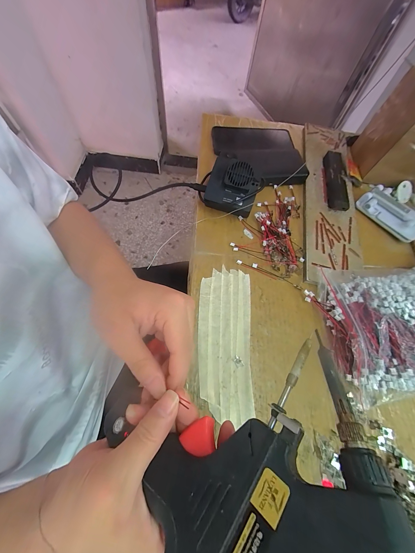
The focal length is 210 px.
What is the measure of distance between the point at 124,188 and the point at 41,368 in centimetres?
125.8

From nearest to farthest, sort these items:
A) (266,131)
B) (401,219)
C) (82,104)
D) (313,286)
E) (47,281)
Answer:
(47,281) < (313,286) < (401,219) < (266,131) < (82,104)

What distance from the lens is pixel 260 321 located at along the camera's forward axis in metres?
0.288

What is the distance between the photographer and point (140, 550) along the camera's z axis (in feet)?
0.395

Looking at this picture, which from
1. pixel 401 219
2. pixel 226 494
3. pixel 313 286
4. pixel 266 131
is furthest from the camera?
pixel 266 131

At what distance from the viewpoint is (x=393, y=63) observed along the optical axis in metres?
1.073

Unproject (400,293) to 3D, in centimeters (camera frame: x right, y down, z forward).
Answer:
(24.5, 2.1, 27.2)

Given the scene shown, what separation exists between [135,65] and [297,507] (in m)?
1.448

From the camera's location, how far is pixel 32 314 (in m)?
0.238

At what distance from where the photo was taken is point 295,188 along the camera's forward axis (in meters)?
0.404

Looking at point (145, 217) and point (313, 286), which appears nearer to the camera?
point (313, 286)

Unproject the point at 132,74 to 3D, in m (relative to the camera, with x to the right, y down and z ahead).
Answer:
(-0.355, -0.964, 1.020)

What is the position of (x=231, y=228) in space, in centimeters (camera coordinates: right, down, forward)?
(3.9, -8.0, 35.4)

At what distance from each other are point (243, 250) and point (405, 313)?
0.712ft

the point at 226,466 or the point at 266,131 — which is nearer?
the point at 226,466

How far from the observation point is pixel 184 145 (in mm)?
1705

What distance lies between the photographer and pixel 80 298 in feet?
1.049

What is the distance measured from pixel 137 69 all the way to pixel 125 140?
35.6 centimetres

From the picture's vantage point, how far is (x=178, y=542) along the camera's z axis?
0.364 ft

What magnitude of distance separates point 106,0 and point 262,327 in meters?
1.288

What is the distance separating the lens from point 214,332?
27.7 centimetres

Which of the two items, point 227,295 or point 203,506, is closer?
point 203,506

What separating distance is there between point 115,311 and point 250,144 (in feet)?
1.508
